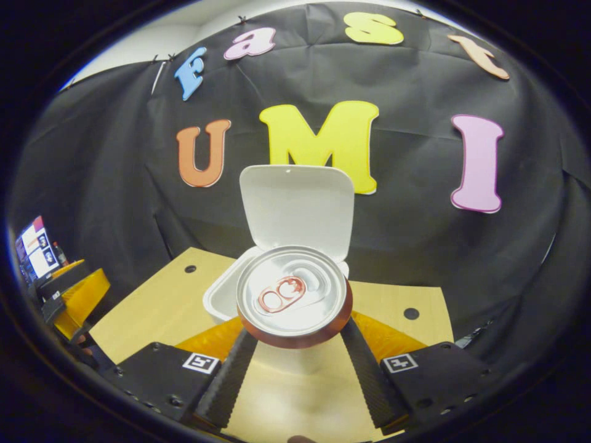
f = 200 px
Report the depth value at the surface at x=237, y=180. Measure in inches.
I'd estimate 25.4 inches.

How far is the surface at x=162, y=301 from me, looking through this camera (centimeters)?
About 53.5 centimeters from the camera.

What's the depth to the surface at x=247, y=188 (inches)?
Its depth is about 12.6 inches.

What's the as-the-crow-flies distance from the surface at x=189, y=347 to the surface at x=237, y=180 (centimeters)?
Roughly 63.7 centimeters.

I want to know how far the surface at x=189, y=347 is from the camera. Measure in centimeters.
Somewhere near 7.0 centimeters.

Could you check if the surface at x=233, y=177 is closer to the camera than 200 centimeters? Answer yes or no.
yes

